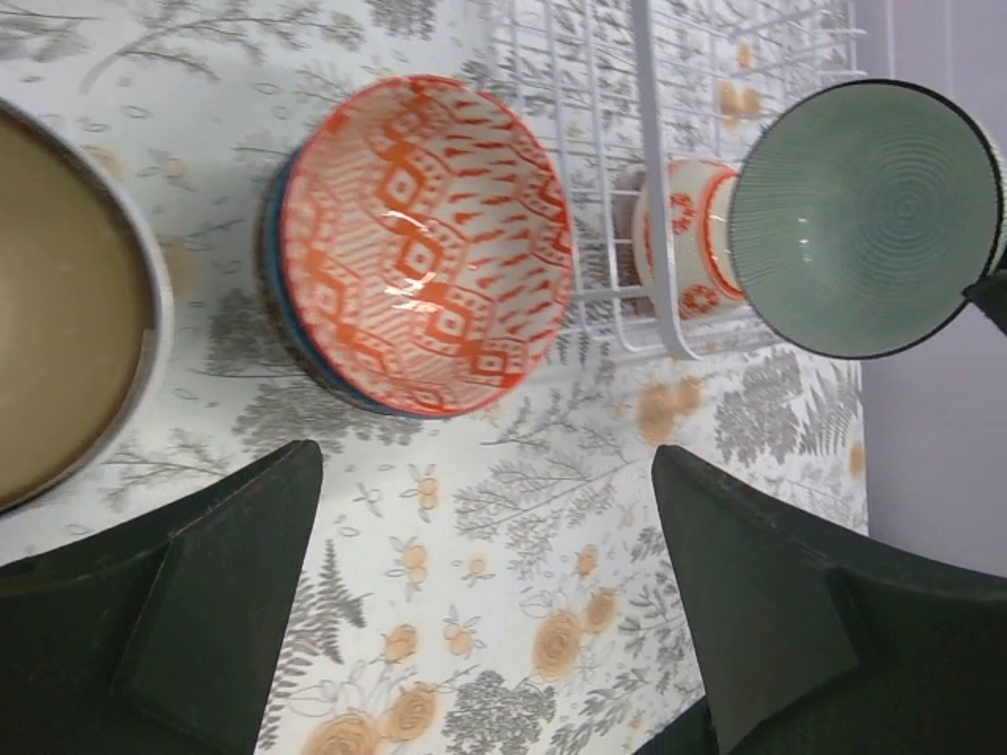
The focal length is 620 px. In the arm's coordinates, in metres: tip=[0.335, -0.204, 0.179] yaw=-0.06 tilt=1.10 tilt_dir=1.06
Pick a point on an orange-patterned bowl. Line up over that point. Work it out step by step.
Orange-patterned bowl: pixel (428, 260)
Spot straight below the gripper: (254, 438)
Offset right in the picture ≈ 0.053 m
Offset up in the picture ≈ 0.076 m
Picture right, in the arm's axes = (cos(yaw), sin(yaw)) = (cos(-0.06), sin(-0.06)) = (0.998, -0.060)
Picture up, in the arm's axes = (-sin(yaw), cos(yaw)) = (0.060, 0.998)
Move = offset right × picture right + offset up × picture up = 0.053 × (0.998, -0.060) + 0.076 × (0.060, 0.998) = (0.057, 0.073) m
Goal = tip + move = (0.335, -0.204) + (0.057, 0.073) = (0.392, -0.131) m
Length of the move = √(0.057² + 0.073²) = 0.093 m
Lined up already (within 0.02 m)? 0.093 ≥ 0.02, so no
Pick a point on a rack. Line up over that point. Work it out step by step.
Rack: pixel (694, 54)
Spot straight below the gripper: (254, 438)
Offset right in the picture ≈ 0.318 m
Offset up in the picture ≈ 0.289 m
Picture right, in the arm's axes = (cos(yaw), sin(yaw)) = (cos(-0.06), sin(-0.06)) = (0.998, -0.060)
Picture up, in the arm's axes = (-sin(yaw), cos(yaw)) = (0.060, 0.998)
Move = offset right × picture right + offset up × picture up = 0.318 × (0.998, -0.060) + 0.289 × (0.060, 0.998) = (0.335, 0.269) m
Goal = tip + move = (0.335, -0.204) + (0.335, 0.269) = (0.670, 0.065) m
Length of the move = √(0.335² + 0.269²) = 0.430 m
Lined up already (within 0.02 m)? 0.430 ≥ 0.02, so no
